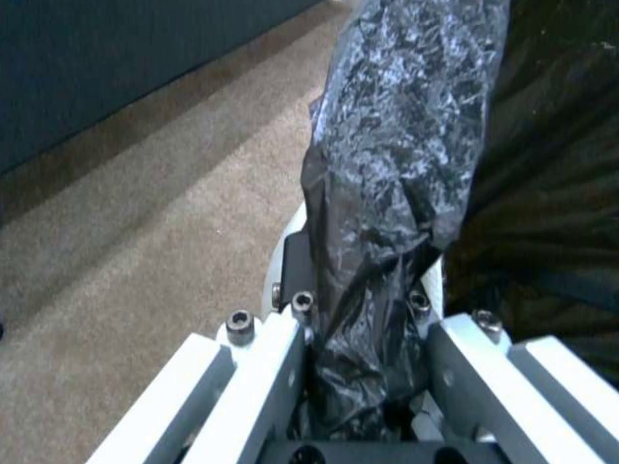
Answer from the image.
The estimated depth of the spot at x=337, y=20 from the camera is 97.3 cm.
Straight-line distance, the spot at x=153, y=268 to the spot at x=177, y=280: 3.9 cm.
The depth of the spot at x=177, y=280 is 48.9 cm.
Measured from the camera, the spot at x=153, y=268 is 48.9 cm away.
Relative to the camera, the spot at x=192, y=46 sits at a depth of 41.8 cm.
The spot at x=241, y=125 has a depth from the camera of 67.7 cm.
The spot at x=38, y=152 lies at roughly 31.8 cm from the camera.
From the viewpoint of this photo, the spot at x=267, y=114 is 71.2 cm away.
